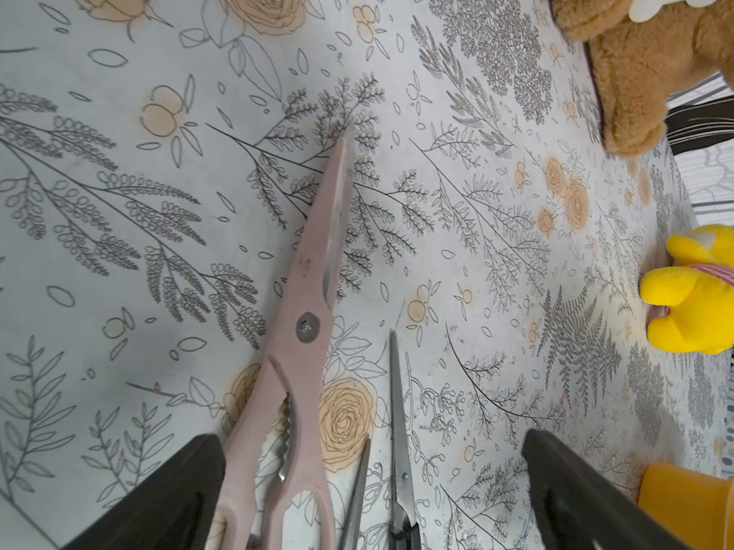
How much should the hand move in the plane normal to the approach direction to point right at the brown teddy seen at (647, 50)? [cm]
Go 22.7 cm right and 11.1 cm up.

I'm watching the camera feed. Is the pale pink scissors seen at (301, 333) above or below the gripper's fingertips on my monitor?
The pale pink scissors seen at (301, 333) appears above the gripper's fingertips in the picture.

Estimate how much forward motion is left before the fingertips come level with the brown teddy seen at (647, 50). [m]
0.246 m forward.

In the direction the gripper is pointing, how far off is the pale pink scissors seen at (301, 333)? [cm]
Roughly 4.4 cm ahead of the tips.

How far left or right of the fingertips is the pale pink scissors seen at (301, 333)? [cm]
2.6 cm left, roughly.

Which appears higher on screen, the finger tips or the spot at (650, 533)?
In the photo, the finger tips appear higher than the spot at (650, 533).

